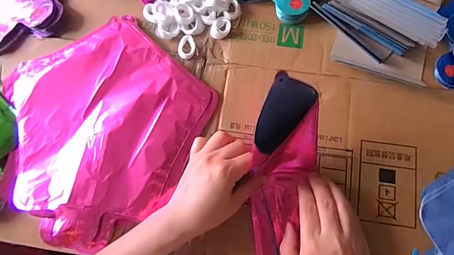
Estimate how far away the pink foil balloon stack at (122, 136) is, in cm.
38.5
